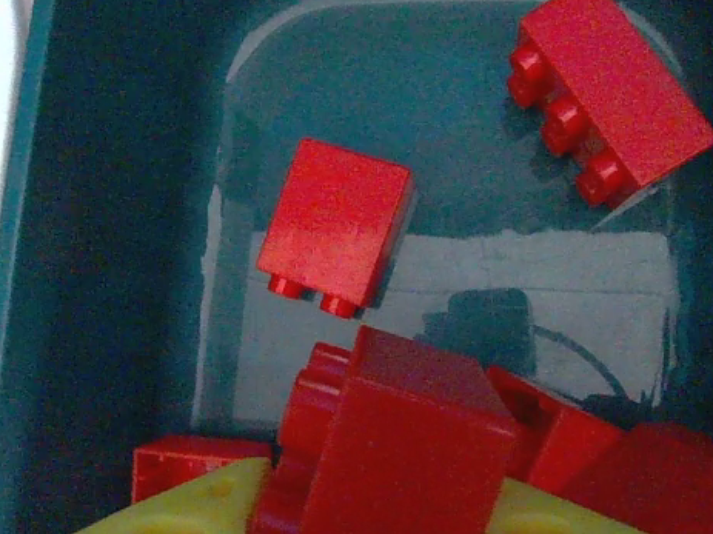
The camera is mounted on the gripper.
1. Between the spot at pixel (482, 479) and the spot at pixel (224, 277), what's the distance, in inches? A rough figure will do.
5
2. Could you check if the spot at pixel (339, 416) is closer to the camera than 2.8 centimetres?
Nope.
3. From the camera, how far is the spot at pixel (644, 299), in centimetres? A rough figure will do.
16
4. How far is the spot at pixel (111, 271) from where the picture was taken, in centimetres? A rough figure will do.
15
